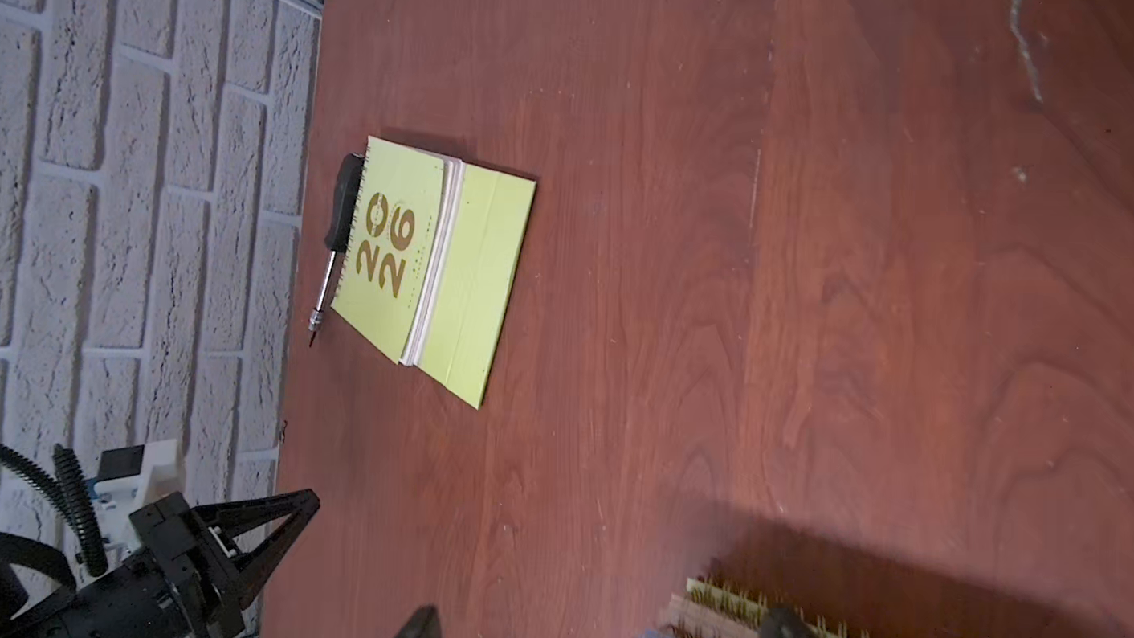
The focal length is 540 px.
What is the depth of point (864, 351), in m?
0.230
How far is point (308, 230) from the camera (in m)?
0.568
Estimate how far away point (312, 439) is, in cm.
52.4
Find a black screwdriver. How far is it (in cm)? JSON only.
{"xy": [345, 192], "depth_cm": 49.5}
